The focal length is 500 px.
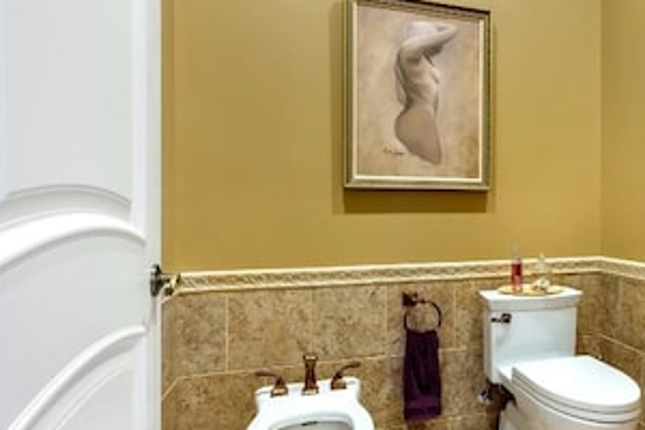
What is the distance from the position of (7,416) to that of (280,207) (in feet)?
4.89

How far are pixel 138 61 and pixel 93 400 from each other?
51 cm

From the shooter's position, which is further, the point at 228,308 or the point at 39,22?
the point at 228,308

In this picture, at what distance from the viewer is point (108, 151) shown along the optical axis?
784 mm

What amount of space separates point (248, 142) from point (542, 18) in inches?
53.5

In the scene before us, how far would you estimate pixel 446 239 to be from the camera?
6.68 ft

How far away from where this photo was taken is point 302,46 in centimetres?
200

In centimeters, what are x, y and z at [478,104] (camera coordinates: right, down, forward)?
(66, -46, 201)

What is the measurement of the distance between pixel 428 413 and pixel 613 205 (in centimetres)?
119

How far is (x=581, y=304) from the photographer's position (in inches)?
80.6

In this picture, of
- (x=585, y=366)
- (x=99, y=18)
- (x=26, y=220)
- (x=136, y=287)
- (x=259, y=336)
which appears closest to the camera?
(x=26, y=220)

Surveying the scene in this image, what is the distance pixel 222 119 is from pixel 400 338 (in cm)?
107

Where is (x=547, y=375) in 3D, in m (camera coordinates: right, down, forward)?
(0.77, 0.55, 1.57)

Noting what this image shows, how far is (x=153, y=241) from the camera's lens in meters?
1.00

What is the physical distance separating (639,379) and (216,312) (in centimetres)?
165

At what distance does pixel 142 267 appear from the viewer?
36.7 inches

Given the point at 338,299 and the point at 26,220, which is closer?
the point at 26,220

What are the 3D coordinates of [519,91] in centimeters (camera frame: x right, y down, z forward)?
(86, -54, 205)

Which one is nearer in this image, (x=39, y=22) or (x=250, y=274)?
(x=39, y=22)

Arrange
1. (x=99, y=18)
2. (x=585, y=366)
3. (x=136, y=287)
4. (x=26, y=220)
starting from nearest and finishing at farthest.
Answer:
(x=26, y=220), (x=99, y=18), (x=136, y=287), (x=585, y=366)

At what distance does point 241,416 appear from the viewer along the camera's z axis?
1.96 metres

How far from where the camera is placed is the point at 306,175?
2.02 metres

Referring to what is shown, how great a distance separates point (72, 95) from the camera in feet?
2.21
